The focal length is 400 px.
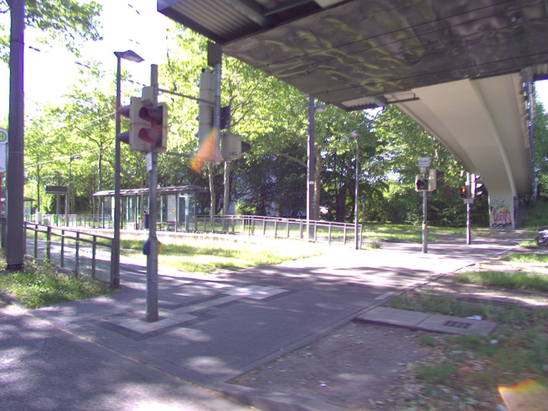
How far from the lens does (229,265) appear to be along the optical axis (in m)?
10.2

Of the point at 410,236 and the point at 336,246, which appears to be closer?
the point at 336,246

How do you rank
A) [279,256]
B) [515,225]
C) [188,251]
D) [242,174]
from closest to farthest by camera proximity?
1. [279,256]
2. [188,251]
3. [515,225]
4. [242,174]

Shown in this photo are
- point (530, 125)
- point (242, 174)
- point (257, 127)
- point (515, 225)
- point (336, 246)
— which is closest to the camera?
point (336, 246)

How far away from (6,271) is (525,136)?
2273cm

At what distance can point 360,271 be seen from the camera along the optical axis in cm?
947

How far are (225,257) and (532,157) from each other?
2328 cm

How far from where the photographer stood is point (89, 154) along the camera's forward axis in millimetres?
45492

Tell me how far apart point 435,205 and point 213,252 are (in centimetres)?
2947

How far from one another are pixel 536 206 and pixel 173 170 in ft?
125

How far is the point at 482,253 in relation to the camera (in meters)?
15.5

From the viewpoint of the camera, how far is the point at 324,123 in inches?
989

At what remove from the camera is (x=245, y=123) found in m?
24.4

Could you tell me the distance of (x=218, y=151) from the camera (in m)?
6.07

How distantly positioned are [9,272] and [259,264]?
5.75 m

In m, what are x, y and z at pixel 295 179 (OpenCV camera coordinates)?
(2.27, -2.76, 43.01)

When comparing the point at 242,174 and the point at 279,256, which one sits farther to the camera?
the point at 242,174

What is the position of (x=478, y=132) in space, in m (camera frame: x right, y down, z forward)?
(9.06, -3.17, 18.37)

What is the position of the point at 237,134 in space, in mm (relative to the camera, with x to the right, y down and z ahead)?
(-564, -1068, 6180)

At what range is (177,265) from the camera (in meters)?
10.2

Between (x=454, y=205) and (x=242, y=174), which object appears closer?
(x=454, y=205)

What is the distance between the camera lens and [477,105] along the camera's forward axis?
14.4m

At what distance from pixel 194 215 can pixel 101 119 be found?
9.72 meters
